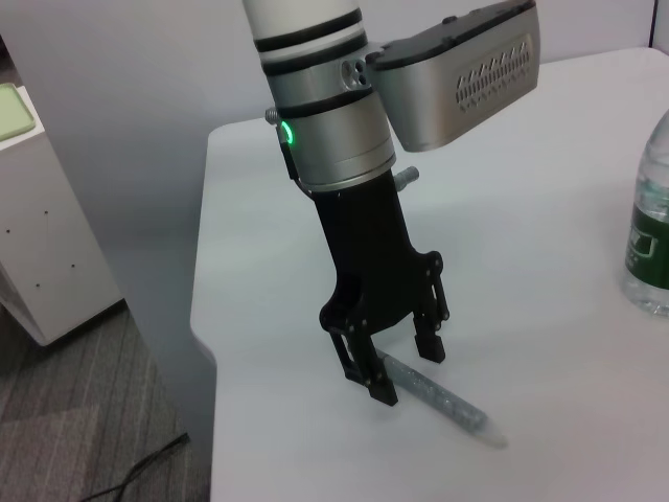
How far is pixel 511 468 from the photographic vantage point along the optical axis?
370 millimetres

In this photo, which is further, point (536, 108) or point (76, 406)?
point (76, 406)

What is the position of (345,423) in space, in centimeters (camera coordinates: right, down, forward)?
(0.3, 11.1, 41.2)

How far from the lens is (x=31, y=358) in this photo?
67.91 inches

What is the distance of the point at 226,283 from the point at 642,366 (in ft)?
1.081

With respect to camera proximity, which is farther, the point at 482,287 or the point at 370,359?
the point at 482,287

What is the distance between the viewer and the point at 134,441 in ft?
4.698

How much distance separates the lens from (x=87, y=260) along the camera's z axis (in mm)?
1683

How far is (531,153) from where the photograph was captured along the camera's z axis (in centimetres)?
66.2

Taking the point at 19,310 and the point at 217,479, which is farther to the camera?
the point at 19,310

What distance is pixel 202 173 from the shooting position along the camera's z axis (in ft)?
2.899

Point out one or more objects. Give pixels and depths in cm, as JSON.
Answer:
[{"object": "glittery grey glue", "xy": [437, 394], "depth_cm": 40.7}]

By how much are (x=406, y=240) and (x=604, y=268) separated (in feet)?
0.697

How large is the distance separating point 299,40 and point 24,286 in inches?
59.21

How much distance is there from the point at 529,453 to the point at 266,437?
164mm

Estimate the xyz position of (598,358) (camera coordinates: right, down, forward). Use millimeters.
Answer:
(172, 71, 428)

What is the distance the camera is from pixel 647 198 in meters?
0.409

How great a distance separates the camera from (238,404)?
0.438 meters
